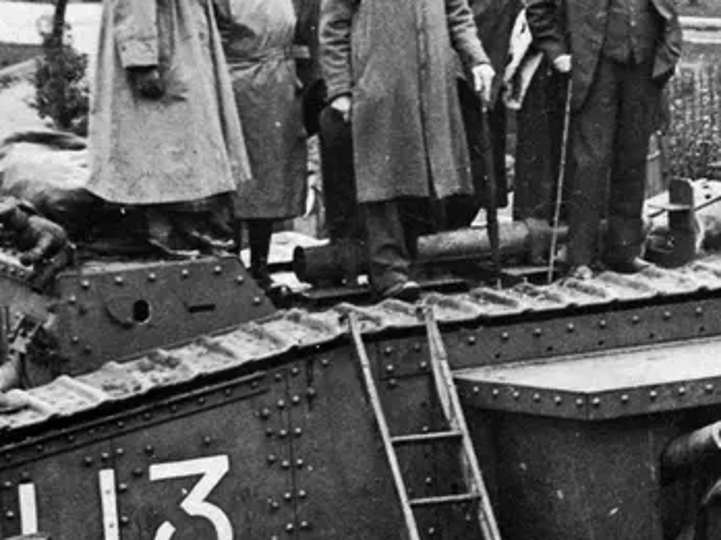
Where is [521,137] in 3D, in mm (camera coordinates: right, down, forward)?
(798, -660, 12721)

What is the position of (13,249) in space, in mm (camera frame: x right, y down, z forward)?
(-1518, -92, 11413)

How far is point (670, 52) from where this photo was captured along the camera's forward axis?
39.2 feet

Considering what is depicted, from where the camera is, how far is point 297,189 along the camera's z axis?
485 inches

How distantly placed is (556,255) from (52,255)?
7.99 ft

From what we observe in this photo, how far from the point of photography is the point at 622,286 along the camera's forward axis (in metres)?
10.9

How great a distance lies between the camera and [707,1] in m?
43.5

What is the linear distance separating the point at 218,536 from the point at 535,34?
300 cm

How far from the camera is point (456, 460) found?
1042cm

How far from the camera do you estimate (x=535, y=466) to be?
33.9 ft

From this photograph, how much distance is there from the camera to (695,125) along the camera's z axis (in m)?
30.0

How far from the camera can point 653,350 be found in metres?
10.6

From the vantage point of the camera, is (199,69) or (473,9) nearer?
(199,69)

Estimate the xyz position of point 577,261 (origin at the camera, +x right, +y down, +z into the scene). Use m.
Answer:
(0.99, -0.04, 11.75)

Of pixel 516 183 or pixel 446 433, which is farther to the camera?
pixel 516 183

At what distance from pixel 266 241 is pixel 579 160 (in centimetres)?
171

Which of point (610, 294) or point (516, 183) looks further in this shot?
point (516, 183)

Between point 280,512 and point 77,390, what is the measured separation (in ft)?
3.08

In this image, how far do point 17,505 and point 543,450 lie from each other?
2.08 meters

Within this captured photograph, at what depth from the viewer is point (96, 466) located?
394 inches

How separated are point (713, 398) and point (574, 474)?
637 millimetres
